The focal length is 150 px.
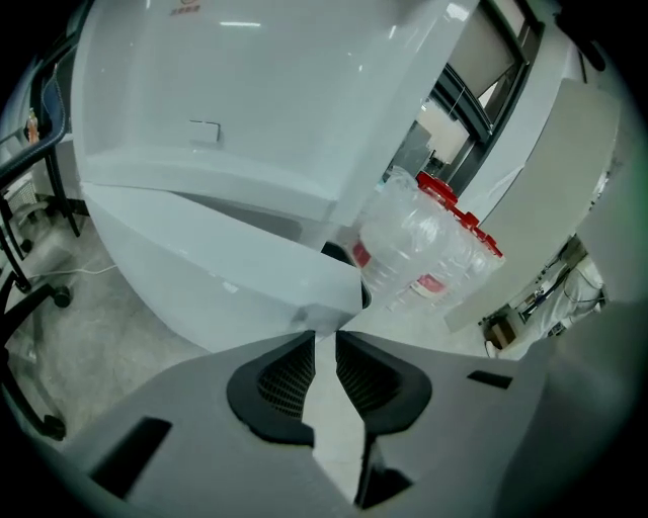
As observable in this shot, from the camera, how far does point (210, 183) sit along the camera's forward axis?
8.6cm

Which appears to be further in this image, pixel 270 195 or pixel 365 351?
pixel 270 195

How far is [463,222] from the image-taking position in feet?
1.38

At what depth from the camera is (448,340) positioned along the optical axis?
653 mm

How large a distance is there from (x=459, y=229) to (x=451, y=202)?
0.703 ft

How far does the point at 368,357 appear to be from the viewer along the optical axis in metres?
0.07

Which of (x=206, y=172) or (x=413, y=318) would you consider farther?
(x=413, y=318)

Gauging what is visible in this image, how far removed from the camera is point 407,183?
0.34 meters

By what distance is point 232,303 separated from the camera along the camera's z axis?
91mm

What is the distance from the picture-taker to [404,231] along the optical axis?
0.35m

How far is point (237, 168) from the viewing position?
0.09 m

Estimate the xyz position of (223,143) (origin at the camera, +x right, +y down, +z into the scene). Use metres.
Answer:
(-0.080, -0.090, 0.091)

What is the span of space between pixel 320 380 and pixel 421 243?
45.4cm

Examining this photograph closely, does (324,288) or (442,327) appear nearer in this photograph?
(324,288)

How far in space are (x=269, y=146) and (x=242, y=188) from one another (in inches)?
1.67

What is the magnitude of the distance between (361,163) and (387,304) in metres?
0.65

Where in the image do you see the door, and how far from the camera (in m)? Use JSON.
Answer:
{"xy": [213, 268], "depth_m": 0.077}

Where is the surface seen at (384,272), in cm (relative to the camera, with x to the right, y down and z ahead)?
(17.4, 4.9, 42.3)
